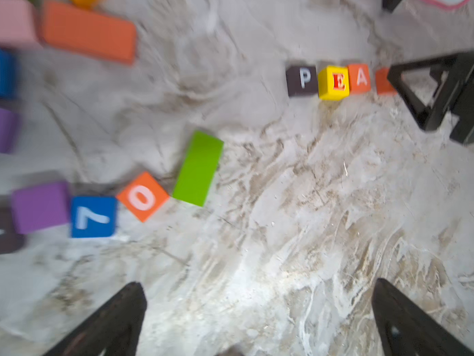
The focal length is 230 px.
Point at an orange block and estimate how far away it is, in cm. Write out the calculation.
Location: (81, 31)
Edge pixels: (83, 53), (93, 12)
Size in the image = sqrt((93 - 83)^2 + (53 - 12)^2) = 42 px
True size: about 3.1 cm
Depth = focal length * true size / size in the image = 230 * 3.1 / 42 = 17.0 cm
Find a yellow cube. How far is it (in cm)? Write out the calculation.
Location: (333, 76)
Edge pixels: (318, 83), (348, 82)
Size in the image = sqrt((348 - 318)^2 + (83 - 82)^2) = 30 px
True size: about 3.4 cm
Depth = focal length * true size / size in the image = 230 * 3.4 / 30 = 26.1 cm
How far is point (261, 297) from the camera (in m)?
0.237
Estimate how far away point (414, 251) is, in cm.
31.1
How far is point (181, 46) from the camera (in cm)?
21.8
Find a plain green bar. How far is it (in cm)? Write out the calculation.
Location: (201, 160)
Edge pixels: (183, 163), (214, 174)
Size in the image = sqrt((214 - 183)^2 + (174 - 163)^2) = 33 px
True size: about 2.8 cm
Depth = focal length * true size / size in the image = 230 * 2.8 / 33 = 19.5 cm
